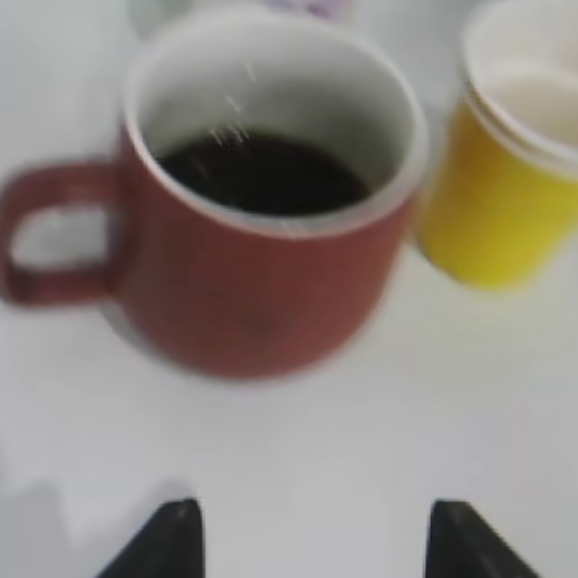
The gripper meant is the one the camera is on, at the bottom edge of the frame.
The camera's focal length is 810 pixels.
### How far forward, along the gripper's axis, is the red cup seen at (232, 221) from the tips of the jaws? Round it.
Roughly 8 centimeters

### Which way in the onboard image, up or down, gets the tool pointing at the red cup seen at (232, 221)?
Up

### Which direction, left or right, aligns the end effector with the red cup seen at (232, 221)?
Left

